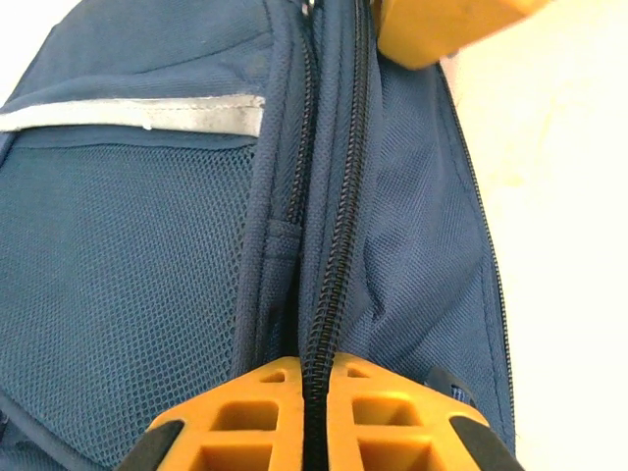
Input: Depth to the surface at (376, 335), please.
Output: About 101 mm.
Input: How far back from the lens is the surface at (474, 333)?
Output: About 135 mm.
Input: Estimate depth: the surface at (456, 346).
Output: About 125 mm.
